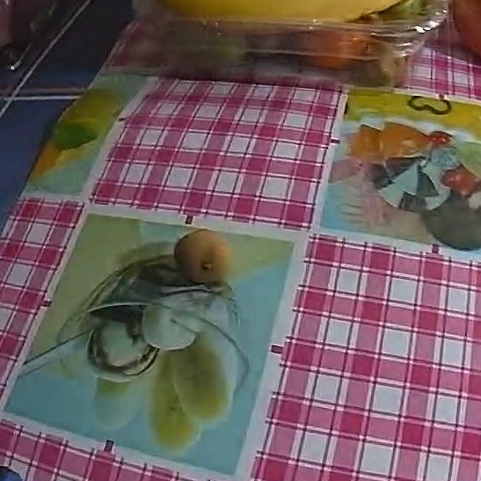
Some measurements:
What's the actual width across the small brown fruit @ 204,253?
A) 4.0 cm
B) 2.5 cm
B
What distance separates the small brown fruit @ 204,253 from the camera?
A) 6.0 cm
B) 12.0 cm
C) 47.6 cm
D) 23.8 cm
D
